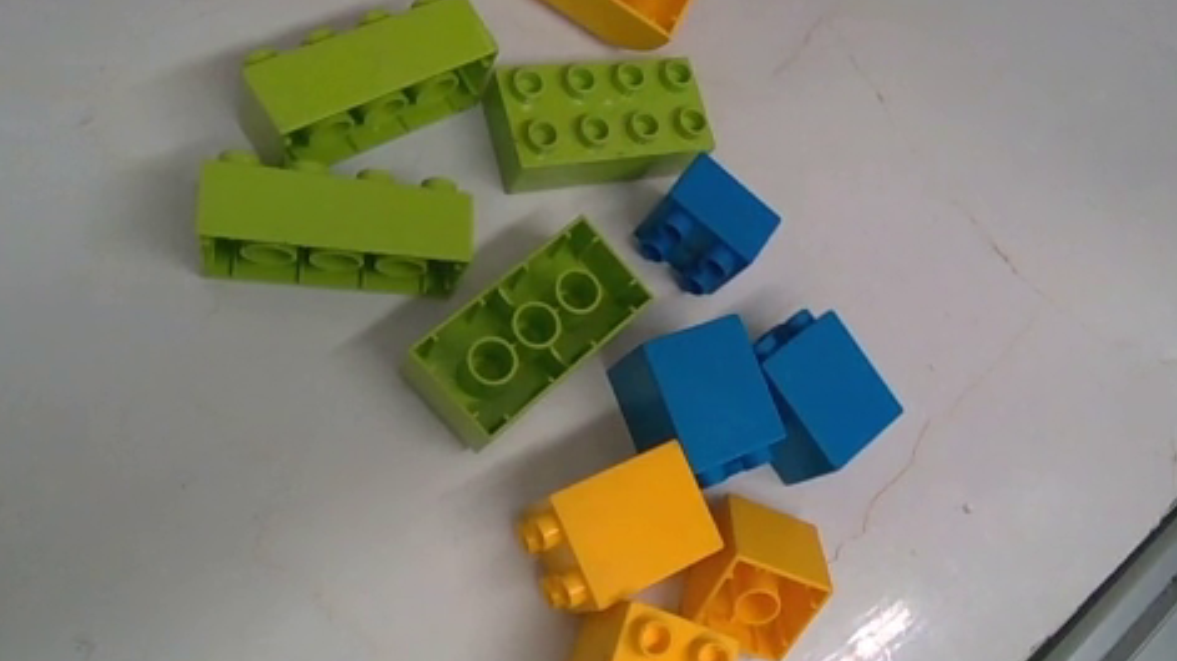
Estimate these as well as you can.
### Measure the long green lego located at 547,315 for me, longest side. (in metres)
0.066 m

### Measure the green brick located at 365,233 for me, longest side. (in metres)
0.063 m

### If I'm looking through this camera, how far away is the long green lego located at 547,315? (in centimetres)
26.4 cm

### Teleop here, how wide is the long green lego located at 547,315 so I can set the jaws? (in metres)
0.031 m

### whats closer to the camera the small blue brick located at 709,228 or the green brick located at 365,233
the green brick

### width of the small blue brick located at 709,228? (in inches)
1.2 in

